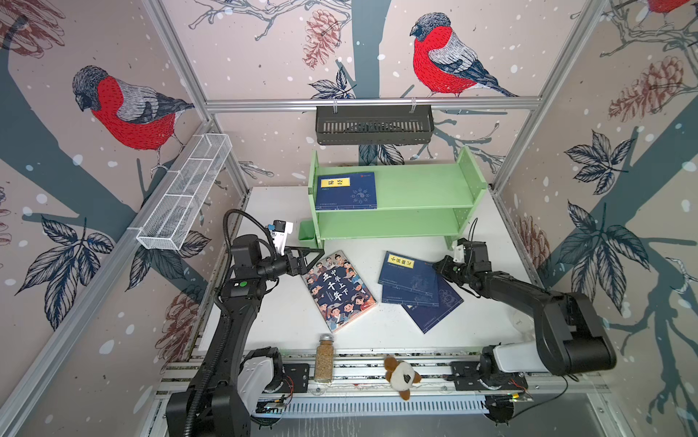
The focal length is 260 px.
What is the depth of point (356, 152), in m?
1.134
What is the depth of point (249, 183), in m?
1.244
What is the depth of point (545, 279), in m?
0.961
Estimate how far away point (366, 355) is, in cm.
80.4
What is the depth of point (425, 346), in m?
0.802
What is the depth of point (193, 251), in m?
0.903
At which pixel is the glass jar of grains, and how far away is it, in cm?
(325, 355), 74.0 cm
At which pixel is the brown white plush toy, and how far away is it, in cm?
(397, 372), 72.5 cm
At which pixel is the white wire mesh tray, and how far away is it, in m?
(183, 203), 0.763 m
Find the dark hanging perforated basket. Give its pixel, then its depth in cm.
(349, 124), 107.7 cm
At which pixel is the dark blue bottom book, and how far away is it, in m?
(426, 317), 0.845 m
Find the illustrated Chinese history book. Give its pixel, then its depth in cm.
(342, 297), 87.0 cm
